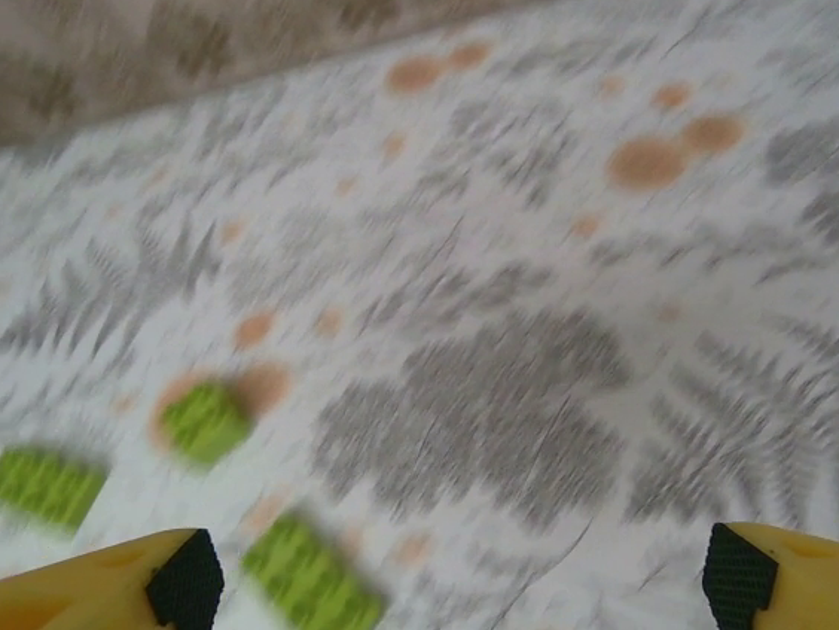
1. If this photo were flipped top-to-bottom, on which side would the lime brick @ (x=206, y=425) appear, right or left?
left
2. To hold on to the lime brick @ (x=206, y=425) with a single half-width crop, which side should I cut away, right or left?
right
